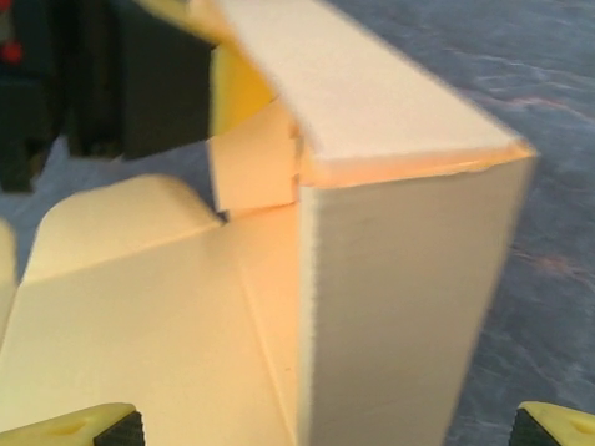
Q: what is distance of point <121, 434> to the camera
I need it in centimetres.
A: Around 8.5 centimetres.
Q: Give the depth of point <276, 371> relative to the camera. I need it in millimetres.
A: Around 173 millimetres.
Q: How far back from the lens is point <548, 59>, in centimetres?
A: Around 31.0 centimetres.
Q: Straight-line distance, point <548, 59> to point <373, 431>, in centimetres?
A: Around 28.8 centimetres.
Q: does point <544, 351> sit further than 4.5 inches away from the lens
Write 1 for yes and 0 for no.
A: 1
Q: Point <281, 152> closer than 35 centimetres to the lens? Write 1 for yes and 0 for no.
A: 1
